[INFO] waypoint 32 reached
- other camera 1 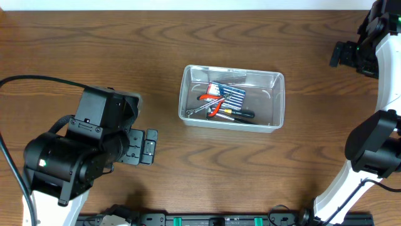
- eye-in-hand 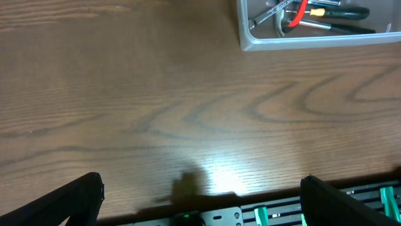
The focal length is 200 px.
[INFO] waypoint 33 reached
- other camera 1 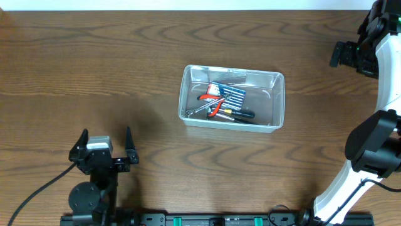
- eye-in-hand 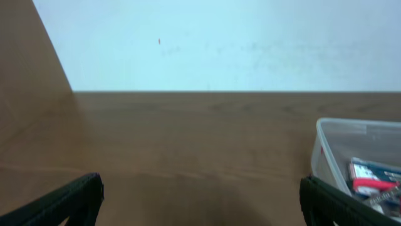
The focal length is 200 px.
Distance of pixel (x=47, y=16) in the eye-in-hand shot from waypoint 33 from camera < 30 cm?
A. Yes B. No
B
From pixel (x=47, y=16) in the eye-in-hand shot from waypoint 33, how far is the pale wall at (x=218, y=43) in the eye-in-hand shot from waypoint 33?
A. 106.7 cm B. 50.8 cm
B
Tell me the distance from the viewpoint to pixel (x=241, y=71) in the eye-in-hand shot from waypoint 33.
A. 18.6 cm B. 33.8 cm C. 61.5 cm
C
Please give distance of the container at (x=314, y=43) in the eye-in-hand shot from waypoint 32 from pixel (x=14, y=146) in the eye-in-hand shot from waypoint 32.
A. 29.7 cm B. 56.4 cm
B
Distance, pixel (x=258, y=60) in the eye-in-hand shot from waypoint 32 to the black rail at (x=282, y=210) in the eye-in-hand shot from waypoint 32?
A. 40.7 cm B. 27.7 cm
B
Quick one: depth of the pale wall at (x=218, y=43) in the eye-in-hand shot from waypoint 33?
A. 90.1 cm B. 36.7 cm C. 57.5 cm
C
